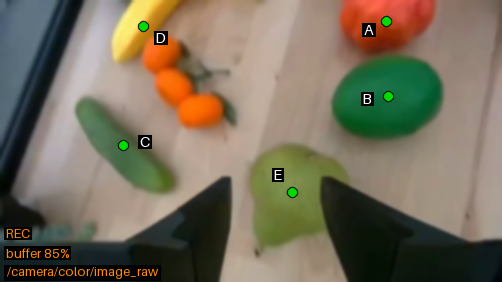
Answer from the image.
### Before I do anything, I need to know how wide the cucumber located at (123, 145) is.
37 millimetres

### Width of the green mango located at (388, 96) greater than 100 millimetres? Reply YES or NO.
NO

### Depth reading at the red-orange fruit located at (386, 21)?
207 millimetres

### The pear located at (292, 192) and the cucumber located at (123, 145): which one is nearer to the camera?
the pear

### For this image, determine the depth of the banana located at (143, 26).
292 millimetres

